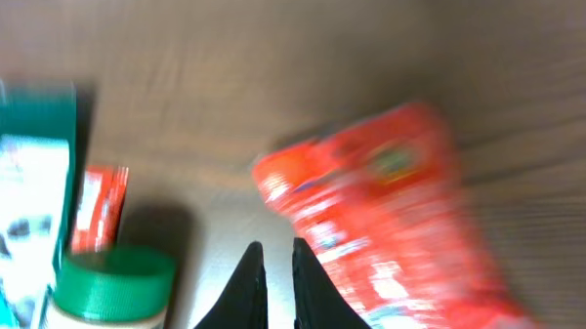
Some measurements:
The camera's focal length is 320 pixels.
1. In a top-to-bottom list of what's in the photo, would the green-lidded jar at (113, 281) be placed ahead of the package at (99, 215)?
No
2. In normalised coordinates running from -1 at the right edge to +1 at the left edge, is the green-lidded jar's horizontal coordinate negative or positive?
Positive
3. Taking the green-lidded jar as zero, is the gripper's sideways error toward the camera's right or left?
Right
4. Rotate this image 180 degrees: would the package then appear higher than the green-lidded jar?
No
5. On which side of the package, right or left as the camera sees it, should a brace go so it doesn't tip when the gripper pushes it sideways?
Left
